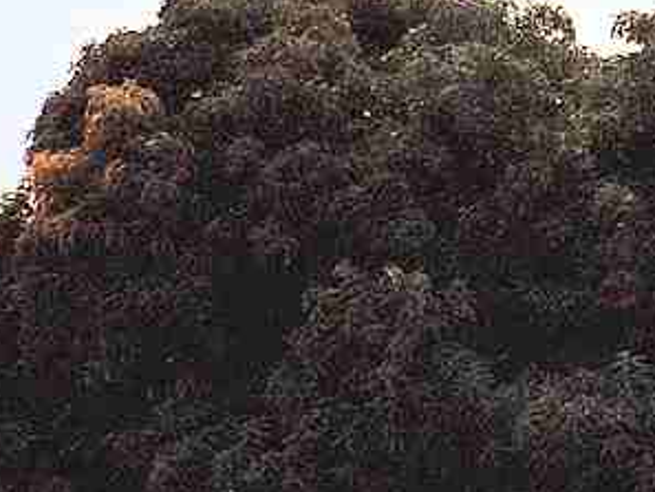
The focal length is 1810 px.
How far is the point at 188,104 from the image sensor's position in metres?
29.5

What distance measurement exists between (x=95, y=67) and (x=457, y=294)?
30.1 ft

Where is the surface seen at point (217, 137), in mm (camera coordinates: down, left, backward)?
(-1724, 1754, -29252)

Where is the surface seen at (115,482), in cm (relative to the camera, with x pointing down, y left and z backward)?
(376, 337, -2904)

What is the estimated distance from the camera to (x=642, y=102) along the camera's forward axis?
28288 mm

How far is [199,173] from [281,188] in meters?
1.94

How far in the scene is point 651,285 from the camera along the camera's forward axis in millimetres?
26784

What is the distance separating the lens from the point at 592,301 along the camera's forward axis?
2742 cm

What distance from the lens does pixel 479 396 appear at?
25.2m

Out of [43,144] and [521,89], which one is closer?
[521,89]

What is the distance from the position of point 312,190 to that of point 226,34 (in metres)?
4.65

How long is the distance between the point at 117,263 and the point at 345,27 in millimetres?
5486

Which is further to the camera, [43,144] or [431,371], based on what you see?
[43,144]

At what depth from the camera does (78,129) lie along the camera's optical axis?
31.8 meters

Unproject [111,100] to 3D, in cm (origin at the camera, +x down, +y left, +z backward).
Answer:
(-228, 338, -2891)

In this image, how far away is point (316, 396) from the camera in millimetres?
26335

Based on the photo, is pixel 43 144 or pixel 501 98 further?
pixel 43 144

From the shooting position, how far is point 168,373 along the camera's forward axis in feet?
96.6

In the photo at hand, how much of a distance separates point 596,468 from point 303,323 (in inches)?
242

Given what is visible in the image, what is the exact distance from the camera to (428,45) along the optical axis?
29994mm

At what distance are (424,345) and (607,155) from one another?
17.9ft
